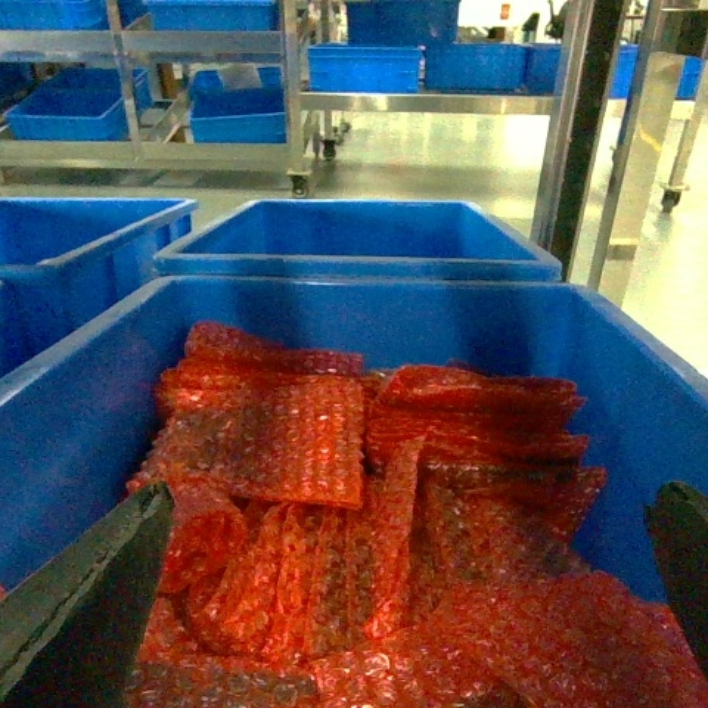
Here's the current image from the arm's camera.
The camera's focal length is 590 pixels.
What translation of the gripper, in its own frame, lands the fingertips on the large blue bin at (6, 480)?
Left by 0.167 m; down by 0.108 m; forward by 0.126 m
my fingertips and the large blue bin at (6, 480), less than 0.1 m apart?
Nope
